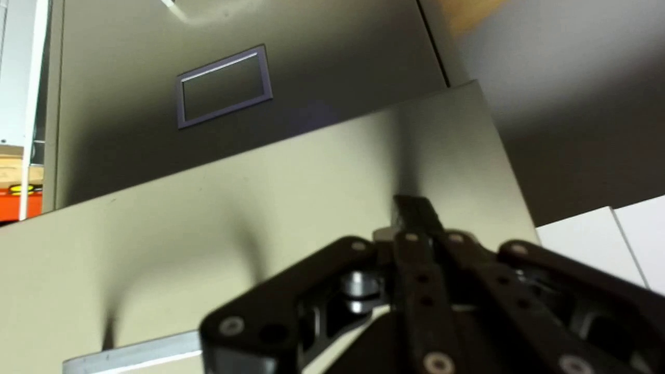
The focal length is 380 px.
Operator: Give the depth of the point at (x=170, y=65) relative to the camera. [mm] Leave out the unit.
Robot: 368
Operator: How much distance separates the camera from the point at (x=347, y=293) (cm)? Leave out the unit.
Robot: 12.3
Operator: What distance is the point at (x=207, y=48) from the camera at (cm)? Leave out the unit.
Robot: 35.9
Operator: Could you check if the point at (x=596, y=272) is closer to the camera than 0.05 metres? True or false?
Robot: False
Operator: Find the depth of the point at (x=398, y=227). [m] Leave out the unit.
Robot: 0.146
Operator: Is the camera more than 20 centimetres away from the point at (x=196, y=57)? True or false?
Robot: True
